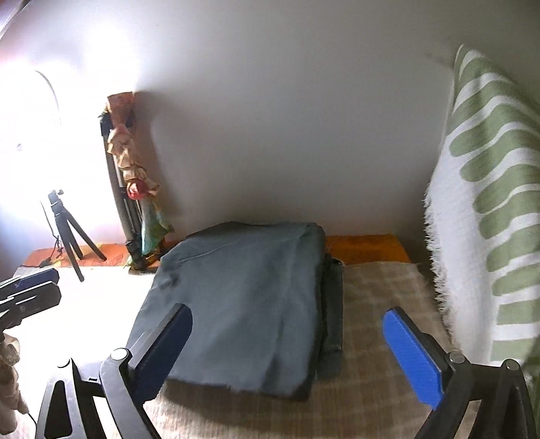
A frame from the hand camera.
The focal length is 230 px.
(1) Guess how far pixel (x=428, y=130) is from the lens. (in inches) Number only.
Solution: 12.5
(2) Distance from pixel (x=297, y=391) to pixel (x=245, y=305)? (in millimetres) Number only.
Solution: 112
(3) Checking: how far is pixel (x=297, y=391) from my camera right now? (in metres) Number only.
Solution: 0.155
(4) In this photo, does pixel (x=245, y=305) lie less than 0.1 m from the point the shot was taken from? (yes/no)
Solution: No
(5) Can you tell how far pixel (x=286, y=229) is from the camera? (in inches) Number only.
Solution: 13.9
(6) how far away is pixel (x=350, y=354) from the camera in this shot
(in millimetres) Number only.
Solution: 254
